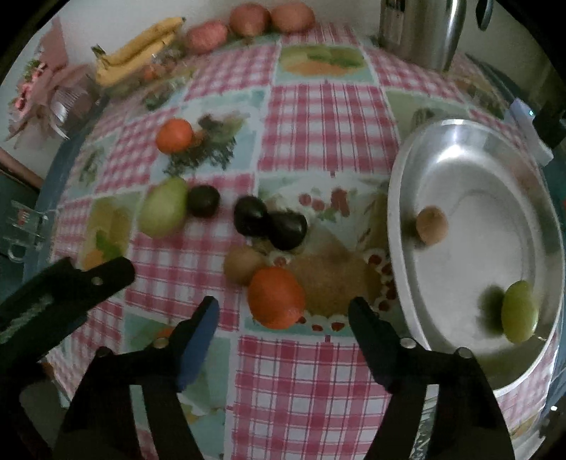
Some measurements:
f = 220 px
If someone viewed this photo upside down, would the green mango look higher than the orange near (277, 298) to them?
No.

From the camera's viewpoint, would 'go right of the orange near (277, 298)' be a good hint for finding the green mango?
No.

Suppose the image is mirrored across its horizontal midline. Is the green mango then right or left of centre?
Left.

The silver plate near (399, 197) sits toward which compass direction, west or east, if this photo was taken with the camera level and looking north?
East.

